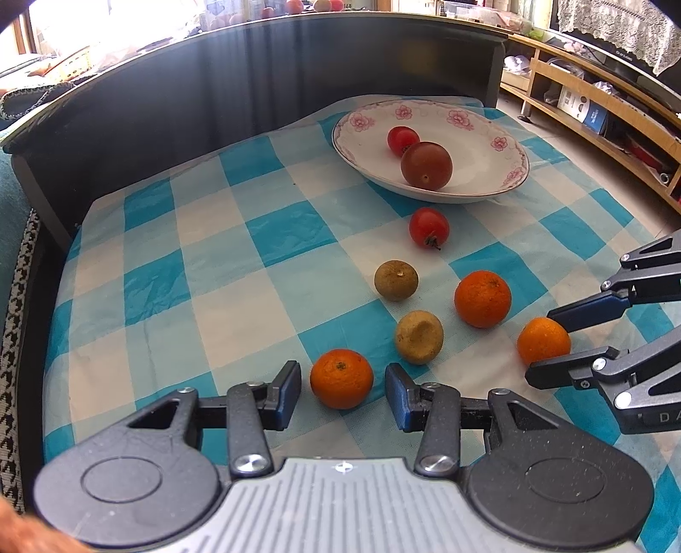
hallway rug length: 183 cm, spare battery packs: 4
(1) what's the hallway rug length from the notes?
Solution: 183 cm
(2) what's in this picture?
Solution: Small round fruits and a flowered plate sit on a blue-and-white checked cloth, with black gripper jaws reaching in from the bottom and right.
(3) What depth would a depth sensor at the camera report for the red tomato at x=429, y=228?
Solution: 8.3in
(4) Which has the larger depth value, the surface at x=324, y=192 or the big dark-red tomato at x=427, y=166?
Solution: The surface at x=324, y=192
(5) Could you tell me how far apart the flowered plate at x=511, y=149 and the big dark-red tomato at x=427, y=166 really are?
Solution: 4.5in
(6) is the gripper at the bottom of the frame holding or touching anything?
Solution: Nothing clearly gripped; a small orange fruit sits between its open jaws.
